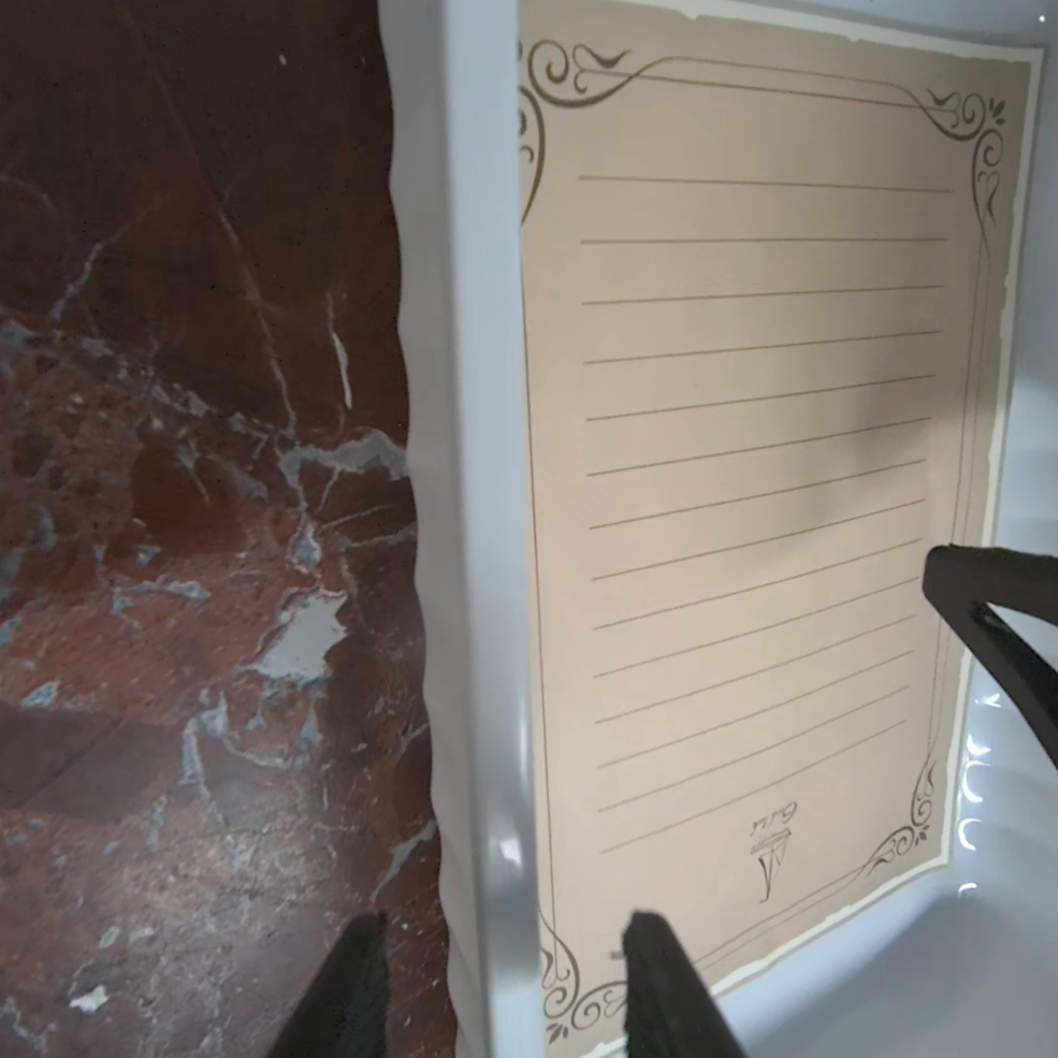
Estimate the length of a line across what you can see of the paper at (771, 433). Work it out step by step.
True size ≈ 24.9 cm
Edges: (762, 961), (779, 10)
Apparent size = √((779 − 762)² + (961 − 10)²) = 951 px
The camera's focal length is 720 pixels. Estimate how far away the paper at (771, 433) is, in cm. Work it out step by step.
Distance = focal length × true size / apparent size = 720 × 24.9 / 951 = 18.9 cm
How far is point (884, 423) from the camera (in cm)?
20.9
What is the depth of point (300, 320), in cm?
13.6
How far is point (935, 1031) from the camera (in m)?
0.235
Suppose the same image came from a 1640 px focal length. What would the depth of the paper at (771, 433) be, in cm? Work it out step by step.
Distance = focal length × true size / apparent size = 1640 × 24.9 / 951 = 42.9 cm
